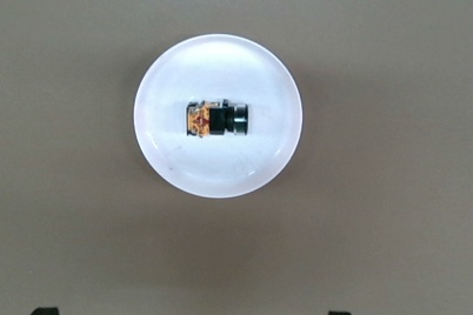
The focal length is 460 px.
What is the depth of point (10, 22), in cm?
48.2
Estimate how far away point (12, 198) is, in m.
0.55
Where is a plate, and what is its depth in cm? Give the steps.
Position in the image: (213, 67)
Endpoints: (134, 116), (301, 116)
Size in pixels = 301 - 134 = 167 px
True size ≈ 18.3 cm
Distance = focal length · true size / size in pixels = 460 · 18.3 / 167 = 50.4 cm
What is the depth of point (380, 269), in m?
0.58
